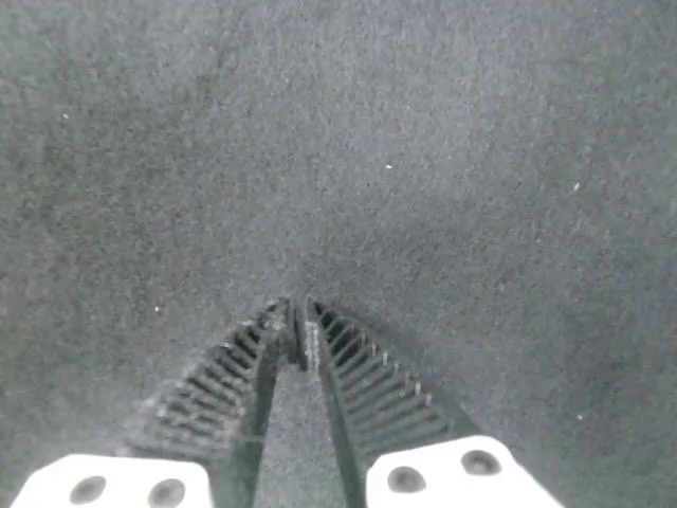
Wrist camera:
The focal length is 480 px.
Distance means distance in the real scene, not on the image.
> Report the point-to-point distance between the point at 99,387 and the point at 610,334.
The distance is about 5.5 inches.
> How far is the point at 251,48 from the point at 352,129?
1.2 inches
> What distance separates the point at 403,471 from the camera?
Its depth is about 2.9 inches.
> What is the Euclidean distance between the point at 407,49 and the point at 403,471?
3.7 inches or so.
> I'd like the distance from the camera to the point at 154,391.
Looks like 5.1 inches.
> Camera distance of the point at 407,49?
The depth is 4.6 inches.
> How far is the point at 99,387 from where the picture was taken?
That's 5.1 inches.
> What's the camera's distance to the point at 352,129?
Approximately 4.7 inches.
